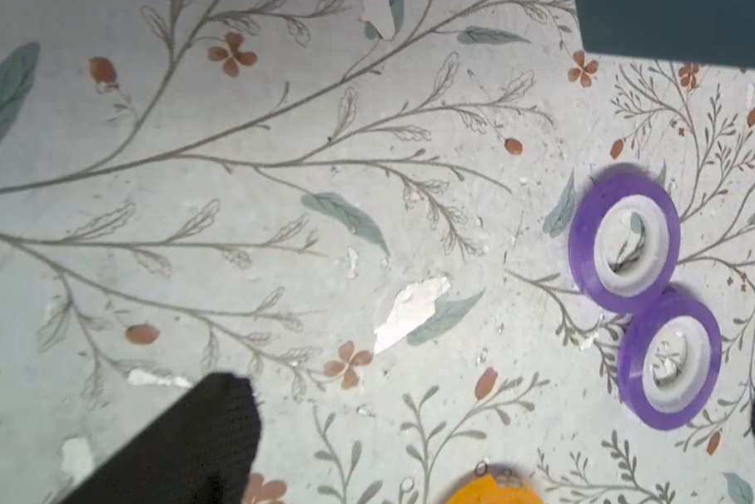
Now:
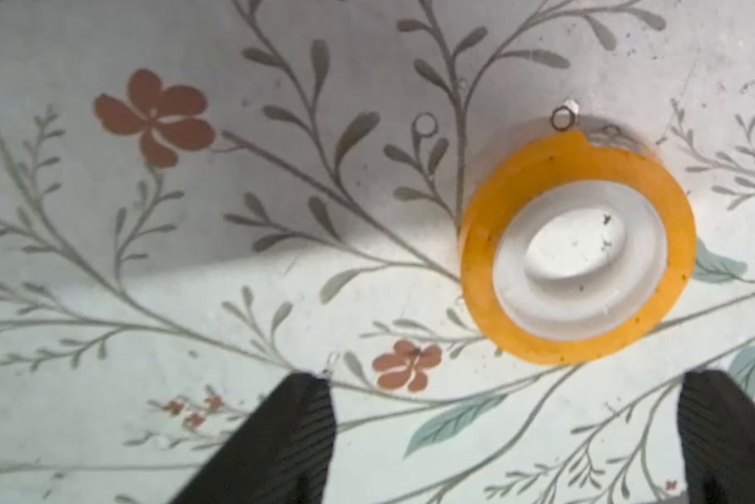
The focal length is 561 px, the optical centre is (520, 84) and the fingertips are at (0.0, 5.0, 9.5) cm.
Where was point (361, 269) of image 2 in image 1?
out of view
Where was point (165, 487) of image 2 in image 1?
out of view
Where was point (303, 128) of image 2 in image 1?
[338, 497]
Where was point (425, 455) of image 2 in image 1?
out of view
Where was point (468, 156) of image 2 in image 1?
[428, 501]
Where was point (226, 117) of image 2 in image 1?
[295, 496]
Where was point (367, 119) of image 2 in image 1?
[375, 485]
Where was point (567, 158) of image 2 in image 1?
[485, 497]
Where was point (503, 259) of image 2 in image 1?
out of view
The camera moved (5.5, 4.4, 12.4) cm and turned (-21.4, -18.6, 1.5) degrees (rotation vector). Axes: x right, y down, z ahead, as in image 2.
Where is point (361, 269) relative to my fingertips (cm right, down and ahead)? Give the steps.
In image 1: out of view, so can't triangulate
Depth by eye ≈ 12.6 cm
Right of the camera ≈ -3.5 cm
Down from the camera ≈ 3.9 cm
Offset = (right, down, depth) - fingertips = (-3.5, 3.9, 12.6) - (0.0, 5.0, 9.5) = (-3.5, -1.1, 3.1) cm
Between the fingers? no
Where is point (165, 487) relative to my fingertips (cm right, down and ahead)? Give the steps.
In image 1: out of view, so can't triangulate
Depth by eye ≈ 13.9 cm
Right of the camera ≈ -8.8 cm
Down from the camera ≈ 9.4 cm
Offset = (right, down, depth) - fingertips = (-8.8, 9.4, 13.9) - (0.0, 5.0, 9.5) = (-8.8, 4.4, 4.4) cm
Between the fingers? no
